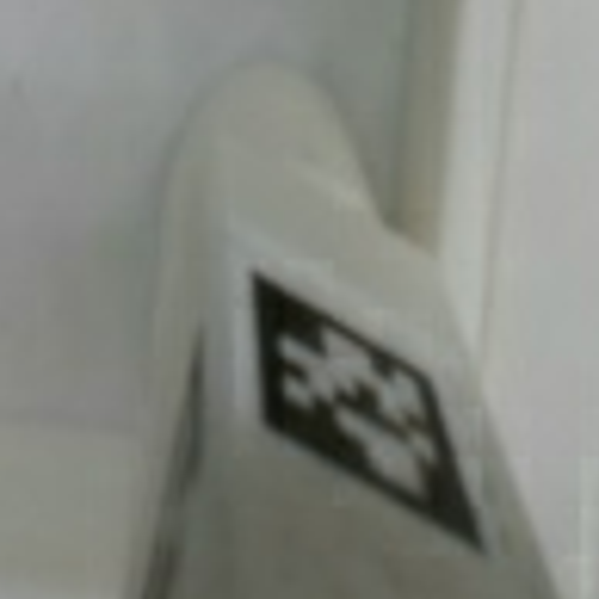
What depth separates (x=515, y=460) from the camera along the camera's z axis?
0.433 ft

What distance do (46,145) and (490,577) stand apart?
8.5 centimetres

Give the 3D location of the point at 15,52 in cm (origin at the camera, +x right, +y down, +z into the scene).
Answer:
(-4.2, -2.1, 14.3)

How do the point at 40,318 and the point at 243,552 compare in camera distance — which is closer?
the point at 243,552

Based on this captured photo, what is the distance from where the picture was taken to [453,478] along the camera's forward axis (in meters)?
0.10

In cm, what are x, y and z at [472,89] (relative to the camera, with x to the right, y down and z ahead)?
(2.2, -1.5, 12.2)

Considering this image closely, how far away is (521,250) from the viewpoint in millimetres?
126

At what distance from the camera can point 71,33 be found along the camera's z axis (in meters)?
0.14

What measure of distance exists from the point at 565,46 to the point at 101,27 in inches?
2.61

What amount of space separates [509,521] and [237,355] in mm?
28

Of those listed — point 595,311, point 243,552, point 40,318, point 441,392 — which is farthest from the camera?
point 40,318

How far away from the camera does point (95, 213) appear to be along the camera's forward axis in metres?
0.15

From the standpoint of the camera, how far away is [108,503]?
0.477ft

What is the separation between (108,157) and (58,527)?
0.103 feet

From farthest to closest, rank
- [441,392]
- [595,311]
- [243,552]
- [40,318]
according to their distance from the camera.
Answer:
[40,318] > [595,311] > [441,392] > [243,552]

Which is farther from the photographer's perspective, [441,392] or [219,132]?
[219,132]

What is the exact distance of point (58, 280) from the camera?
15.0 centimetres

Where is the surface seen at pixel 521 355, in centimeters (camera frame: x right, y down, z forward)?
(2.9, 0.4, 12.9)

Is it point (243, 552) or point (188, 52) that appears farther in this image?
point (188, 52)

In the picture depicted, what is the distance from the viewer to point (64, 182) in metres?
0.15

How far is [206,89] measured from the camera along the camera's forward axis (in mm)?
146

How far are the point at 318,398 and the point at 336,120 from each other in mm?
56
